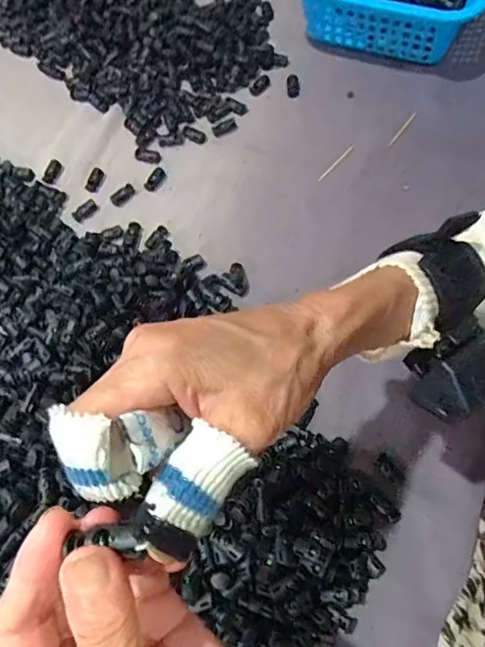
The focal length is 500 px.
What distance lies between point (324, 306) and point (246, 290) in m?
0.265

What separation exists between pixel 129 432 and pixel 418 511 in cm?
30.5

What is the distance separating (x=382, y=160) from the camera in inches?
21.54

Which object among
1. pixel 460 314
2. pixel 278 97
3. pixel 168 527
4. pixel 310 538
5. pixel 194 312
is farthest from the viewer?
pixel 278 97

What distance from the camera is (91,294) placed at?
447 millimetres

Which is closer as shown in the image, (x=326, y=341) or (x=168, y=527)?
(x=168, y=527)

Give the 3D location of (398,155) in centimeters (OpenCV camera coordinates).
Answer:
(17.2, -18.3, 55.0)

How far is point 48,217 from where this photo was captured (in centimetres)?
52.4

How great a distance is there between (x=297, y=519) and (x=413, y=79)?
52.5 centimetres

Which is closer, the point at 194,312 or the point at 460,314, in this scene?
the point at 460,314

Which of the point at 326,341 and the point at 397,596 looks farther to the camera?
the point at 397,596

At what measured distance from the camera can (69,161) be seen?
0.568m

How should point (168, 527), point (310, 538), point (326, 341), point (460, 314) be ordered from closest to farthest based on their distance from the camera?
point (168, 527) < point (326, 341) < point (460, 314) < point (310, 538)

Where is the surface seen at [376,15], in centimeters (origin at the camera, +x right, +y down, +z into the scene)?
(14.8, -33.6, 55.8)

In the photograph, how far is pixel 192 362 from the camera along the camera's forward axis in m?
0.178

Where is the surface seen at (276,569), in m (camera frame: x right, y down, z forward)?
(0.024, 0.176, 0.344)

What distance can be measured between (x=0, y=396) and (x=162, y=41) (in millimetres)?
464

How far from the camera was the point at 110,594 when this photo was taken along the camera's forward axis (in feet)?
0.509

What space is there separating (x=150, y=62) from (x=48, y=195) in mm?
217

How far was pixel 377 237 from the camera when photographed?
516 millimetres

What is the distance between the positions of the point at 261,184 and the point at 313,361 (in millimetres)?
376

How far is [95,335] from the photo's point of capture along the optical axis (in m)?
0.418

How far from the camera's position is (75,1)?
2.155ft
